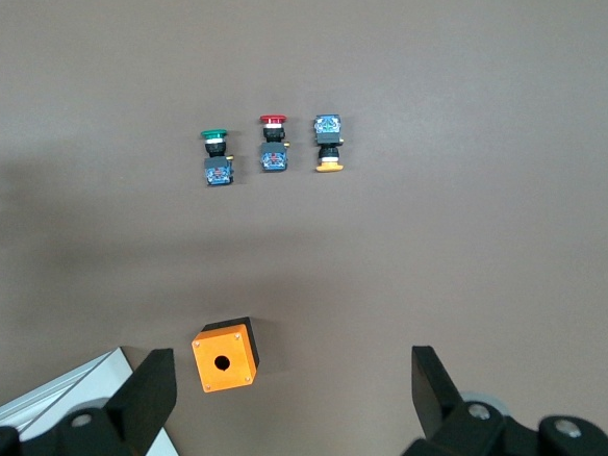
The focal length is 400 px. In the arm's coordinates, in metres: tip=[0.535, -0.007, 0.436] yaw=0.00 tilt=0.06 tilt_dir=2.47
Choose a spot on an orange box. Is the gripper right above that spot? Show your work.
Orange box: at (224, 349)
Where the gripper would land: (324, 225)
Offset right in the image ≈ -0.141 m
Offset up in the image ≈ -0.166 m
Image right, in the arm's axes = (cos(yaw), sin(yaw)) = (cos(0.00), sin(0.00)) = (1.000, 0.000)
Image up, in the arm's axes = (-sin(yaw), cos(yaw)) = (0.000, 1.000)
Move = offset right · image right + offset up · image up = -0.141 · (1.000, 0.000) + (-0.166) · (0.000, 1.000) = (-0.141, -0.166) m
Goal = tip + move = (0.535, -0.007) + (-0.141, -0.166) = (0.394, -0.173) m
Distance to move = √((-0.141)² + (-0.166)²) = 0.218 m
Lined up (within 0.02 m)? 0.218 ≥ 0.02, so no
